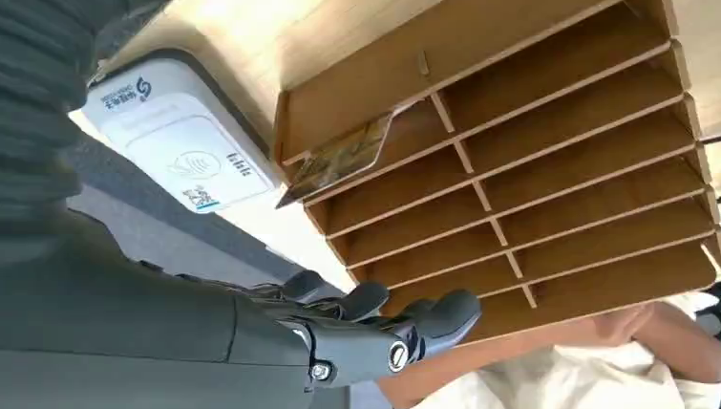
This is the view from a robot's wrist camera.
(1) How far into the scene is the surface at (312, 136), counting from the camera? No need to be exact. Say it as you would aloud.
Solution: Twenty-four centimetres.
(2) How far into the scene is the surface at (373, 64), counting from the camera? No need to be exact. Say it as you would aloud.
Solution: Twenty-four centimetres.
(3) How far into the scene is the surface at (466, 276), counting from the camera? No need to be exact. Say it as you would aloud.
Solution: Twenty-seven centimetres.
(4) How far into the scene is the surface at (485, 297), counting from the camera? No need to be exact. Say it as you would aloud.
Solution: Twenty-nine centimetres.
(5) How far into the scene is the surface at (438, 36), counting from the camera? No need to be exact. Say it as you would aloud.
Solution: Twenty-two centimetres.
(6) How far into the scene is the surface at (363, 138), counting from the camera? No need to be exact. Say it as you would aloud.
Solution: Twenty-one centimetres.
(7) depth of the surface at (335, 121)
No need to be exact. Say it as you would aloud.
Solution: Twenty-three centimetres.
